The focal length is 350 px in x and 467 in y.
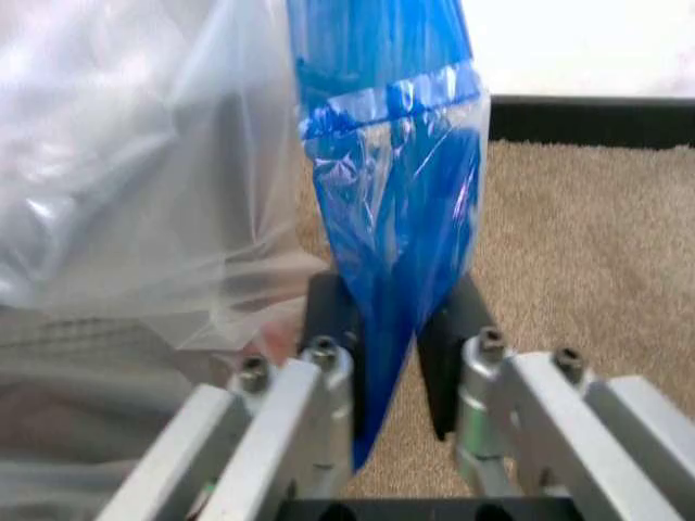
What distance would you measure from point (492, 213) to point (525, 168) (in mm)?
75

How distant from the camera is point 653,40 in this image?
0.373 metres

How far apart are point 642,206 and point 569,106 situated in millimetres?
119

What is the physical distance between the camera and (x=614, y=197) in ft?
1.343

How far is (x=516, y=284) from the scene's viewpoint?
0.360 m

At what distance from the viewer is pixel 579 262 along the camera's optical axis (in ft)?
1.209

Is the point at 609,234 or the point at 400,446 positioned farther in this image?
the point at 609,234

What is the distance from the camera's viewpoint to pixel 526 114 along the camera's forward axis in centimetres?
43.2

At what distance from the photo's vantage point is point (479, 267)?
14.66 inches

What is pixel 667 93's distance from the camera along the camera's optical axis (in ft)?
1.336

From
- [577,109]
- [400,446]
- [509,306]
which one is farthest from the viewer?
[577,109]

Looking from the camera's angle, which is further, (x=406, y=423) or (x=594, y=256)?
(x=594, y=256)

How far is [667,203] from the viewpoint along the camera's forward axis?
0.401 metres

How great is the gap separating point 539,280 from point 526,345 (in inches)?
2.51

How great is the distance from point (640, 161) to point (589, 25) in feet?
0.522

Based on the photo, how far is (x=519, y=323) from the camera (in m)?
0.338

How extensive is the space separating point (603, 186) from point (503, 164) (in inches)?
4.57

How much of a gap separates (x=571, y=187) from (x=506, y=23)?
16.7 centimetres

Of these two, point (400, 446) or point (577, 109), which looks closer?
point (400, 446)

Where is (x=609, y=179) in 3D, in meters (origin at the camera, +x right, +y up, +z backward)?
(0.324, 0.077, -0.422)

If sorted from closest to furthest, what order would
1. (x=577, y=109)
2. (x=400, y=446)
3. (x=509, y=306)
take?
(x=400, y=446) → (x=509, y=306) → (x=577, y=109)

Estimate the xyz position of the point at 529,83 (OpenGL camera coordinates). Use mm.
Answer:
(220, 160, -411)

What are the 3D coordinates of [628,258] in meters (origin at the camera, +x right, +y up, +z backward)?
(0.302, 0.004, -0.367)
